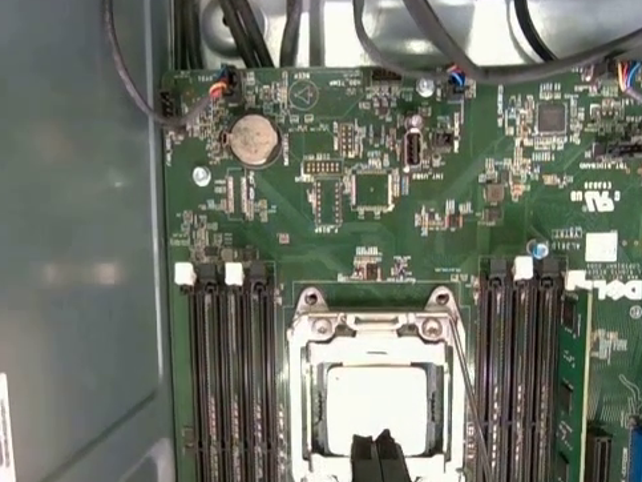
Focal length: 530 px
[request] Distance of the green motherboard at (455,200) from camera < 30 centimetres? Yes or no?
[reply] Yes.
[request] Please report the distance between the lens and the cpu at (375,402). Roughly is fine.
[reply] 22 centimetres.
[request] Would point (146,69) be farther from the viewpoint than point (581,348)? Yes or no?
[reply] Yes.
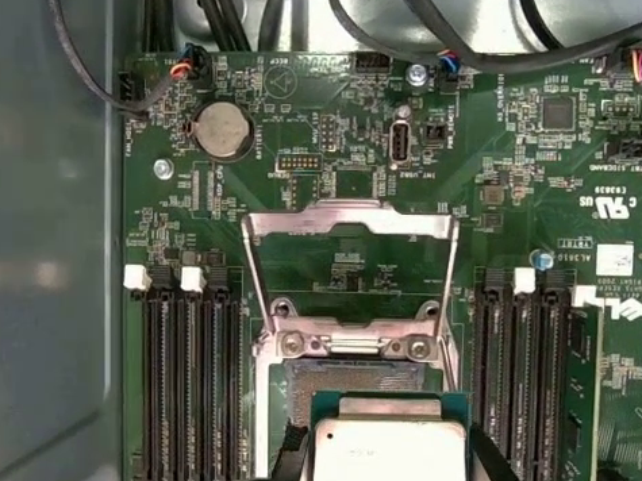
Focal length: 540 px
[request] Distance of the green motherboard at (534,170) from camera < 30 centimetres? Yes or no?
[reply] Yes.
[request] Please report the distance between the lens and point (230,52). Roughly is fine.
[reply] 21 centimetres.
